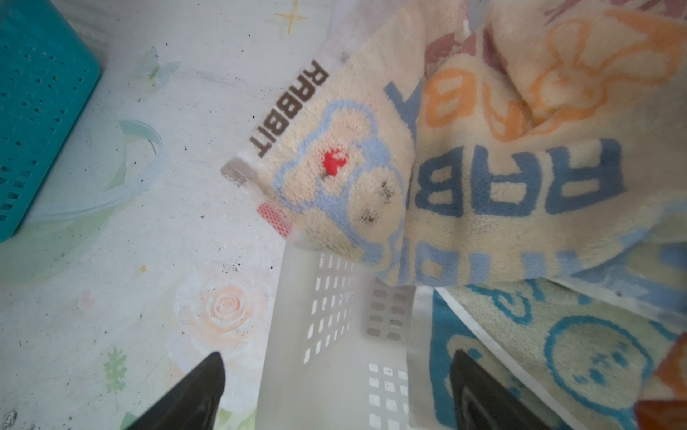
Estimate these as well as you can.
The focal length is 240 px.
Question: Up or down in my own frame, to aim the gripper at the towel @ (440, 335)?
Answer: Down

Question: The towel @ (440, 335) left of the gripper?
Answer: No

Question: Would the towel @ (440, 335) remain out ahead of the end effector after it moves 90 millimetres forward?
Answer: No

